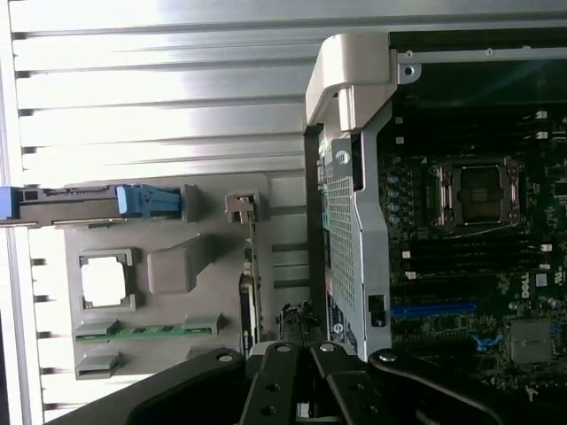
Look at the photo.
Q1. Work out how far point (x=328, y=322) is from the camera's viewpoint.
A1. ~366 mm

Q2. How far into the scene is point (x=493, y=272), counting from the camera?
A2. ~362 mm

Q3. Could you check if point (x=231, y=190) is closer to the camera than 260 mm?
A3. nope

